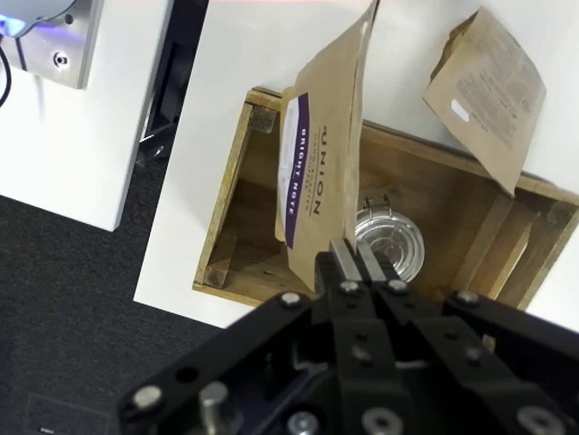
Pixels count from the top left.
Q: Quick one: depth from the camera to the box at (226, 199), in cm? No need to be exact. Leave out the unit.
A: 42
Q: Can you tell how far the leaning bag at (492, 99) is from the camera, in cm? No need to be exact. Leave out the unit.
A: 42
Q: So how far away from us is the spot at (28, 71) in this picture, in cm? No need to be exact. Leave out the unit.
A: 49
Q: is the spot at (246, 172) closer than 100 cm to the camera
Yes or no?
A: Yes
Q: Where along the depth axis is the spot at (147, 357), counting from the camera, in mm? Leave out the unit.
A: 1557
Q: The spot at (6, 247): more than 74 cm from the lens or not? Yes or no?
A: Yes
